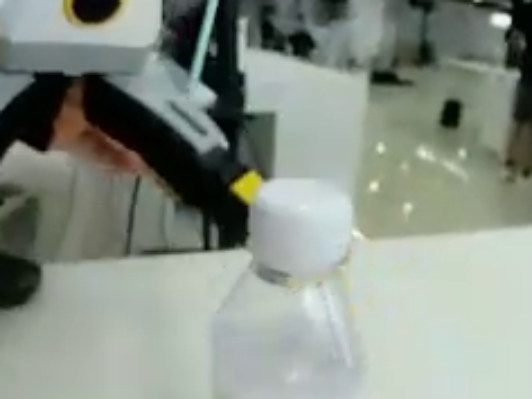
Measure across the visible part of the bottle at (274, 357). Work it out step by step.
Physical span ≈ 5.5 cm
Edges: (213, 357), (364, 357)
Span in the image = 364 - 213 = 151 px
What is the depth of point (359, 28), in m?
4.683
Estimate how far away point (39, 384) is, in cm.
30.7
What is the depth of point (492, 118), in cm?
374.8
